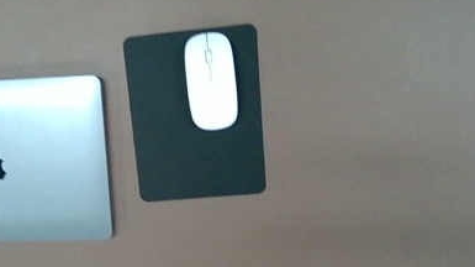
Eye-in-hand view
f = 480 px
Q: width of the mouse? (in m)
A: approx. 0.060m
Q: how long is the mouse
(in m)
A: approx. 0.117m
